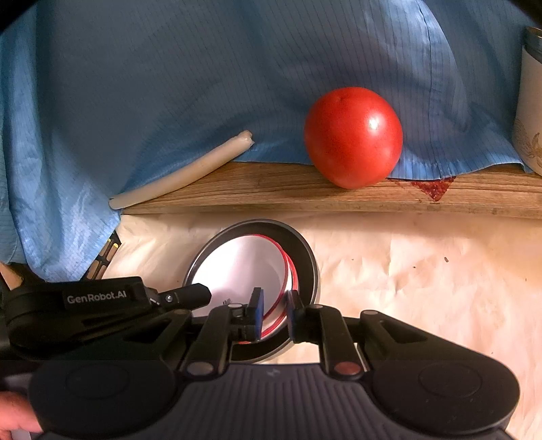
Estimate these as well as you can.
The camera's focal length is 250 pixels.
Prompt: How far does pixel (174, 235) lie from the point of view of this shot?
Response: 34.0 cm

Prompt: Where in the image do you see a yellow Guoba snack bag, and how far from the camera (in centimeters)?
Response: I can't spot any yellow Guoba snack bag.

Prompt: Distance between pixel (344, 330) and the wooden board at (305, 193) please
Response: 13.6 cm

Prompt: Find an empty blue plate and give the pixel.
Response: There isn't an empty blue plate in this view.

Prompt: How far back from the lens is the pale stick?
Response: 25.7 cm

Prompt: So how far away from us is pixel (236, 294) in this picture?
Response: 17.6 cm

